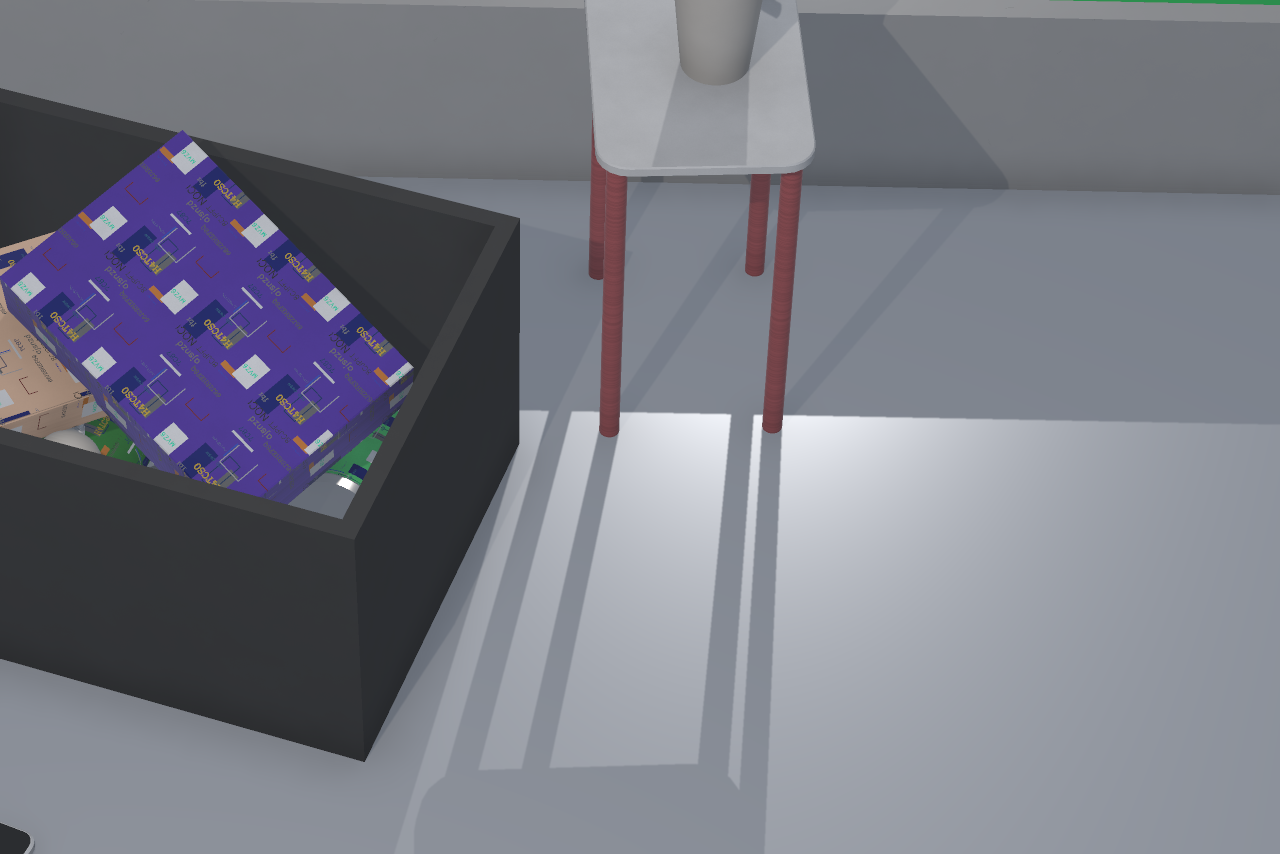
**Say whether the box at (207, 330) sits closer to the lens than the spot at pixel (523, 233) does. Answer yes or no.**
Yes.

**Find the depth of the spot at pixel (44, 221).**
2.54 meters.

**How far away from the viewer does the spot at pixel (84, 650) sit?**
2.38 meters.

**Find the distance between the spot at pixel (1165, 562) and the camera.**
2.50 meters.

**Say the depth of the spot at pixel (567, 159).**
2.74 meters.

**Tell me how far into the scene the spot at pixel (500, 611) sits, measured from the camera.**
2.46 meters.

**Guess how far the spot at pixel (942, 745) is from the lens.**
2.39 meters.

**Estimate the real-world distance between the spot at pixel (567, 159) and the box at (207, 330).**
0.50 meters.

